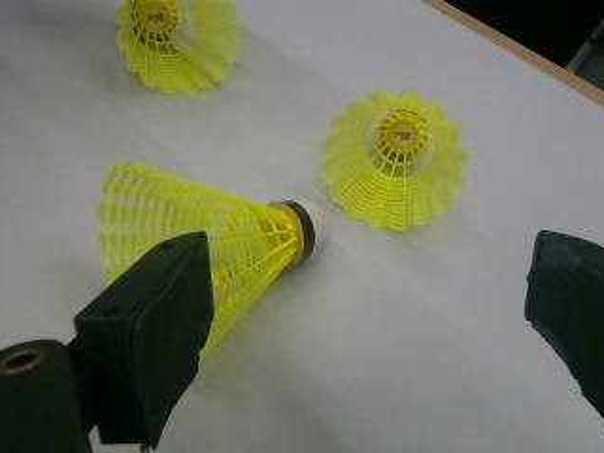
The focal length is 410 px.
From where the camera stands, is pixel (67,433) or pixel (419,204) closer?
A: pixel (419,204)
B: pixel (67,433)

B

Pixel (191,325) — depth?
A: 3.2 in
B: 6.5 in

A

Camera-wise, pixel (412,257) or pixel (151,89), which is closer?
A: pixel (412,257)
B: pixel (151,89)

A

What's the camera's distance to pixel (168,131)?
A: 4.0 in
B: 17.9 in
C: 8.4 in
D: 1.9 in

C

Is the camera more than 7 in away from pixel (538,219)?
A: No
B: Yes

B

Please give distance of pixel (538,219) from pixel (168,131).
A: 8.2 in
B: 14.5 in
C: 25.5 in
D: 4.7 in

A

